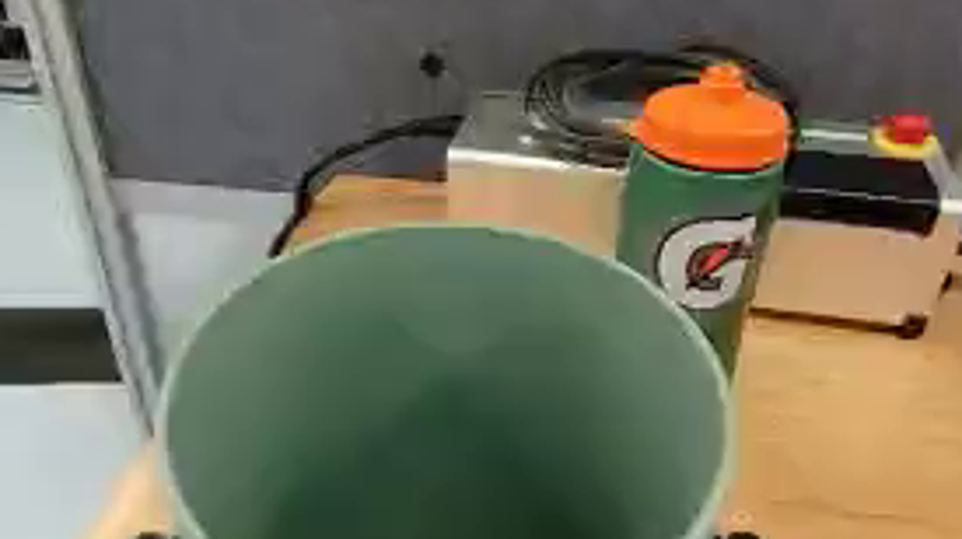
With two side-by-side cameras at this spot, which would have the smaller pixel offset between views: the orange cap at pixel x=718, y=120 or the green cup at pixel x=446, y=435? the orange cap
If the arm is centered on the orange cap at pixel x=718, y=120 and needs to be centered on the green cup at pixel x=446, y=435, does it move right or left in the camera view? left
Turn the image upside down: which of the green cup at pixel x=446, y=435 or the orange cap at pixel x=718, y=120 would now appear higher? the green cup
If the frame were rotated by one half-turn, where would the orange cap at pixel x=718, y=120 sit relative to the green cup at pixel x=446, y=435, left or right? left
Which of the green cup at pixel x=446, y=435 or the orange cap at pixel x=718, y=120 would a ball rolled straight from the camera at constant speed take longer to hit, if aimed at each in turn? the orange cap
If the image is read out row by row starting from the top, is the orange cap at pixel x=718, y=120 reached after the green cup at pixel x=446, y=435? no
